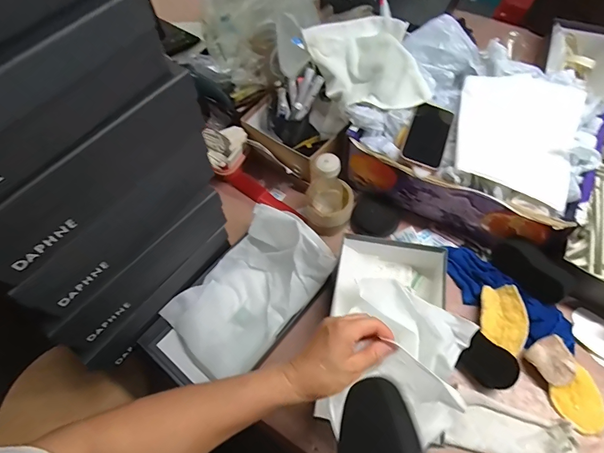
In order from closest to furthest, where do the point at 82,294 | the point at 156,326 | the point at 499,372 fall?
the point at 82,294, the point at 499,372, the point at 156,326

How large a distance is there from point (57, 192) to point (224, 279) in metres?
0.361

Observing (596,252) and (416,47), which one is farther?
(416,47)

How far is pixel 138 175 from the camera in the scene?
18.77 inches

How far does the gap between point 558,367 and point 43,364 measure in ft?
3.047

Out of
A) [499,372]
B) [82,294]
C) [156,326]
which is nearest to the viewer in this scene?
[82,294]

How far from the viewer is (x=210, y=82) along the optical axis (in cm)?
80.5

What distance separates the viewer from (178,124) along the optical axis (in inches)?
19.13

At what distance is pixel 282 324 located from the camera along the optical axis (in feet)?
2.122

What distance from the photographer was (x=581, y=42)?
0.897m

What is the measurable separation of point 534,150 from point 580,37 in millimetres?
475

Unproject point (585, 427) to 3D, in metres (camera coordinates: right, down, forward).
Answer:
(0.427, 0.303, 0.568)

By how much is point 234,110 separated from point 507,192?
58.2 centimetres

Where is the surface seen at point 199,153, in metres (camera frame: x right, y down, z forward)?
(-0.150, -0.107, 0.551)

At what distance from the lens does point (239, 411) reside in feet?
1.201

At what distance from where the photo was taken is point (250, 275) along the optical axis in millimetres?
721

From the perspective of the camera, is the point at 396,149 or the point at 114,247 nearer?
the point at 114,247

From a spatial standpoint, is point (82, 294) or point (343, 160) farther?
point (343, 160)

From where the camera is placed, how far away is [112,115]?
402 mm

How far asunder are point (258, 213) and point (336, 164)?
0.187m

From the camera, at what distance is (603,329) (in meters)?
0.639

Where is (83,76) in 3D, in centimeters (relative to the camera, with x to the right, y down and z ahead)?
(-20.9, -14.4, 36.1)

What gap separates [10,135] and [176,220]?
0.260 meters
